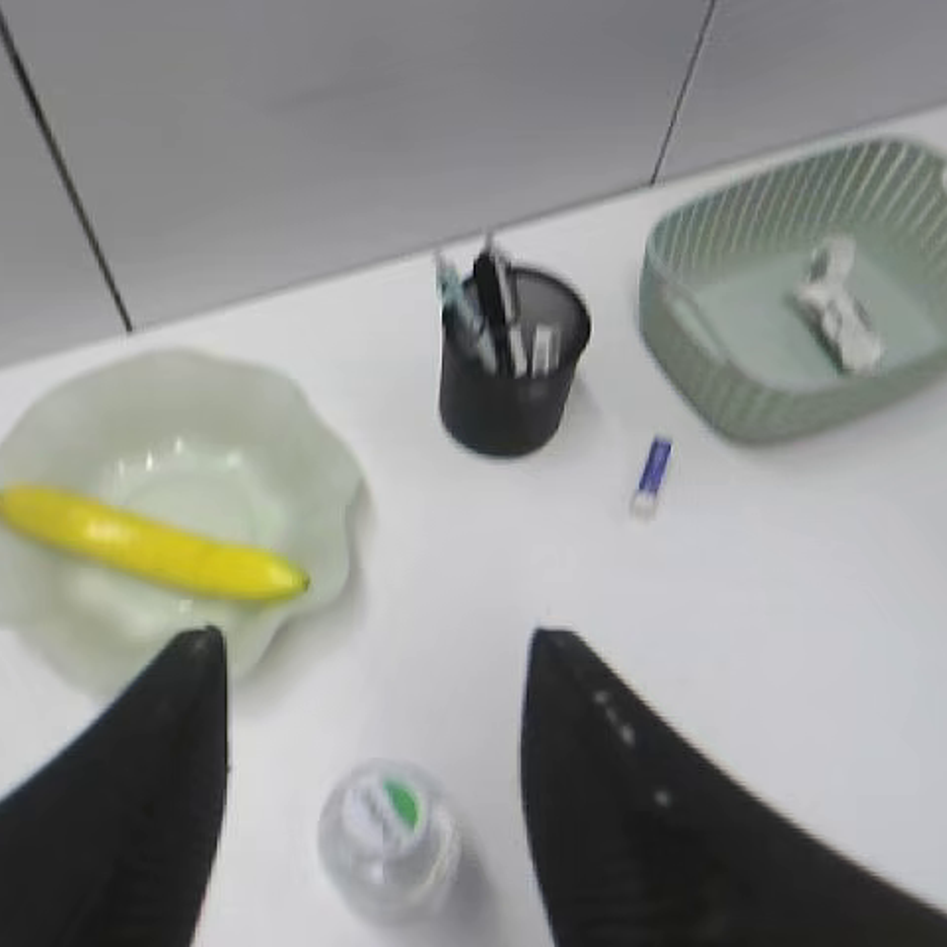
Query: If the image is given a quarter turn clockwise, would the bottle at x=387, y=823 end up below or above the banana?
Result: Below.
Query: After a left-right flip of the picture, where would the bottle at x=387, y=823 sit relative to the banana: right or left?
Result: Left.
